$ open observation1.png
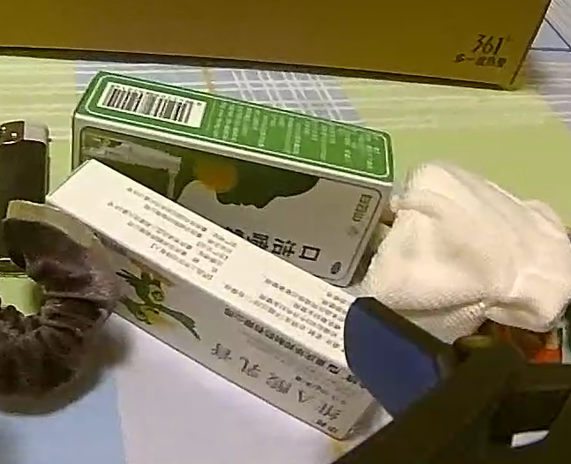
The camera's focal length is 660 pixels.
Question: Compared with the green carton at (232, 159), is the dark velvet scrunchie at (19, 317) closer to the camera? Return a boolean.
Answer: true

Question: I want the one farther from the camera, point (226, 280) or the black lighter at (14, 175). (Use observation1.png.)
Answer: the black lighter at (14, 175)

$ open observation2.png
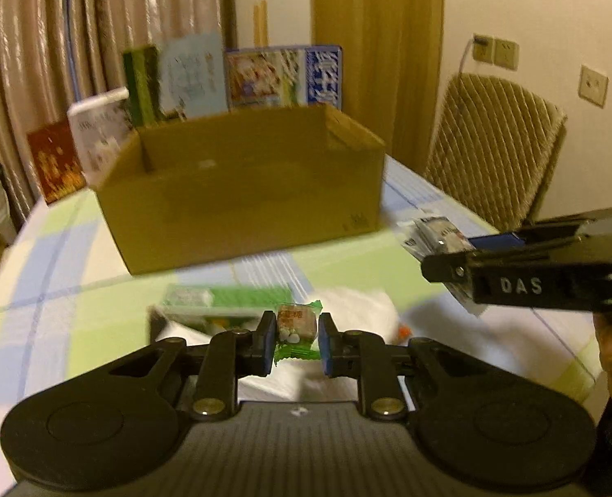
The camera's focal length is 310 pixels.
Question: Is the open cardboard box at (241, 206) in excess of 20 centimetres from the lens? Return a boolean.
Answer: true

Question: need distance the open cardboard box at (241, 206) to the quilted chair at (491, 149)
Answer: ~80.2 centimetres

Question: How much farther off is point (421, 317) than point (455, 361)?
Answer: ~22.5 centimetres

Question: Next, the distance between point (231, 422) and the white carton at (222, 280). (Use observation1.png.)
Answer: ~5.0 centimetres

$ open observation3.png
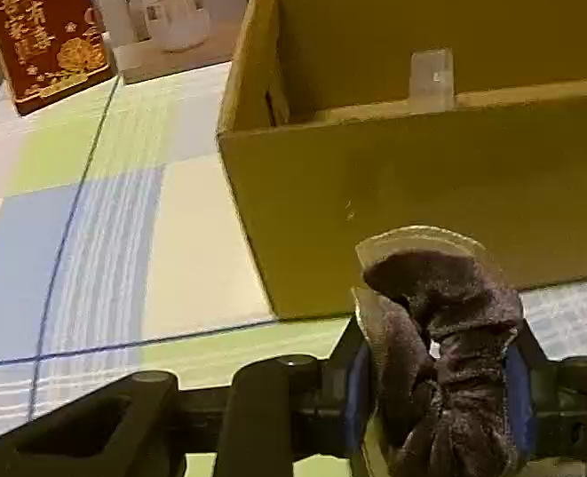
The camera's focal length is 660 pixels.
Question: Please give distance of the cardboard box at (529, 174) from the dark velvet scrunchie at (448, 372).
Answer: ~19.6 centimetres

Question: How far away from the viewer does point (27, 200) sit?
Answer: ~51.7 centimetres

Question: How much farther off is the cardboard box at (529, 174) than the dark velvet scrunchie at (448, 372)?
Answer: ~16.8 centimetres

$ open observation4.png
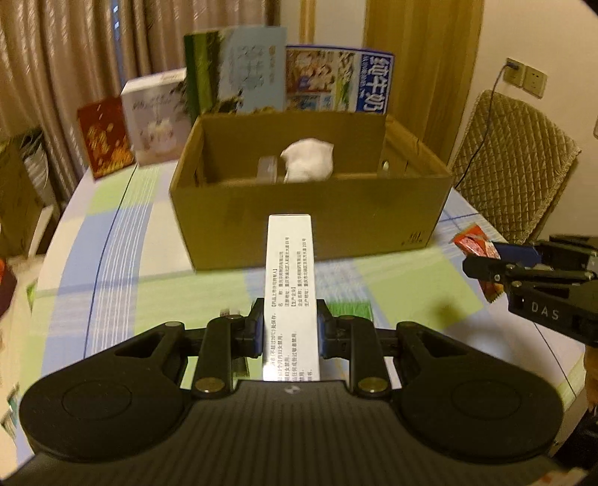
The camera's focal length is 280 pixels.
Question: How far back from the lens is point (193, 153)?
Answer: ~35.7 centimetres

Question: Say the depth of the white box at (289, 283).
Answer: ~14.1 centimetres

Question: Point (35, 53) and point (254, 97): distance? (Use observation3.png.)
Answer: ~33.4 centimetres

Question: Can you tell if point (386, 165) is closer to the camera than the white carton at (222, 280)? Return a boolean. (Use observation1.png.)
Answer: false

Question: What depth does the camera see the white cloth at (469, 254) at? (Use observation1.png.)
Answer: ~23.0 centimetres

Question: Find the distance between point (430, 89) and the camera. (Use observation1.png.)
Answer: ~38.4 centimetres

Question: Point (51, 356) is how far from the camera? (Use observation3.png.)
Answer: ~39.6 centimetres

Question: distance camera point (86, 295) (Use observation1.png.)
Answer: ~19.3 centimetres

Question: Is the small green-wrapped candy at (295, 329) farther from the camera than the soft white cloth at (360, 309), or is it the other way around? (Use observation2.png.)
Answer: the soft white cloth

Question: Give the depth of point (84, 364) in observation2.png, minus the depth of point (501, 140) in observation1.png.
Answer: -12.4 centimetres

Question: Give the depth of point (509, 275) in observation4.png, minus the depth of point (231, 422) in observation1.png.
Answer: -7.0 centimetres

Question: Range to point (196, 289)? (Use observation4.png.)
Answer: ~33.5 centimetres

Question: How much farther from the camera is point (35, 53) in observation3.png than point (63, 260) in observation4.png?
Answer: 24.2 centimetres

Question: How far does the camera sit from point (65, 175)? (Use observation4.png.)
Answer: ~118.8 centimetres

